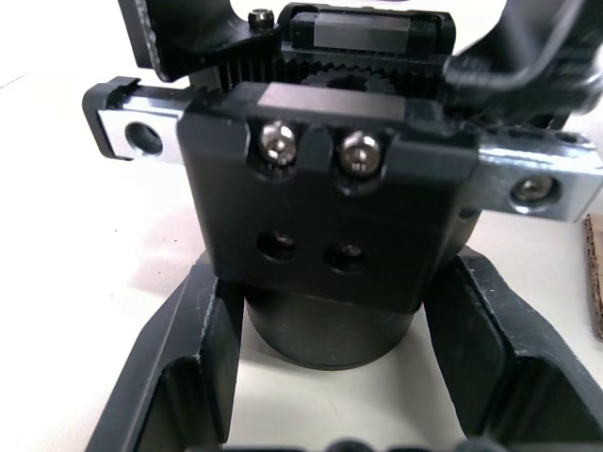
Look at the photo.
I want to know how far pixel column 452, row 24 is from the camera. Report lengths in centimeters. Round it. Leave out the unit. 7
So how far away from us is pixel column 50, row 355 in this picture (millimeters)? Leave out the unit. 89
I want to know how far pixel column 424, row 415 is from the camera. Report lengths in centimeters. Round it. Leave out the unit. 8
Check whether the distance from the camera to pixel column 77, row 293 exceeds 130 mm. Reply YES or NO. NO
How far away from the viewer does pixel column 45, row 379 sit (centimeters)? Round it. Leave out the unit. 8
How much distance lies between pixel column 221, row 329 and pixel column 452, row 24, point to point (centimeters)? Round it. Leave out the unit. 7
